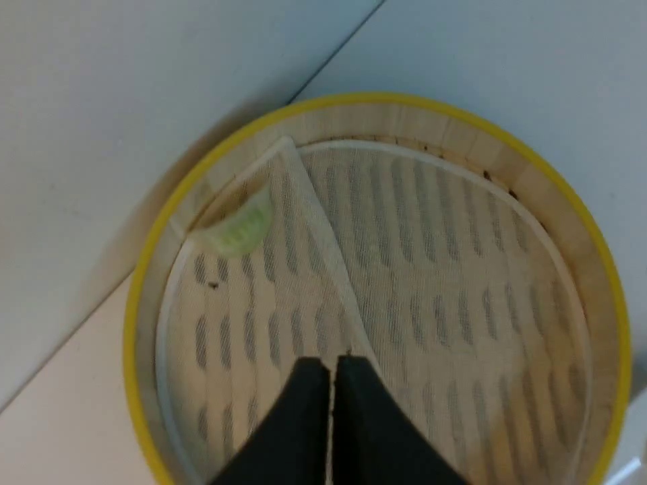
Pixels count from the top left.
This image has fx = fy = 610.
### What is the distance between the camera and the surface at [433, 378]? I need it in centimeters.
I'd estimate 34.4 cm.

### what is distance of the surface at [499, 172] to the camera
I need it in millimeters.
Depth: 366 mm.

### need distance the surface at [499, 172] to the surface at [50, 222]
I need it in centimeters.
Roughly 24.9 cm in a straight line.

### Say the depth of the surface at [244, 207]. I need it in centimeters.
Roughly 36.8 cm.

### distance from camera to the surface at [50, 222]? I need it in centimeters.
It's about 28.7 cm away.

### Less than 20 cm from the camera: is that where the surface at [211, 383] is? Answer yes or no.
No.

